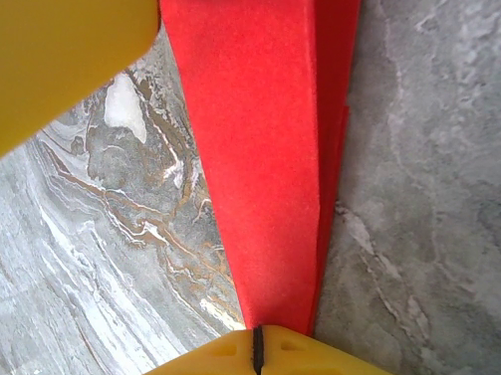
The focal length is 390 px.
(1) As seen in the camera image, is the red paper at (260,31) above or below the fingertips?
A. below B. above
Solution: B
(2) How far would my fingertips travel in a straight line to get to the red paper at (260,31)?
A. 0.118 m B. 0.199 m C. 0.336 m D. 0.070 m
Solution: D
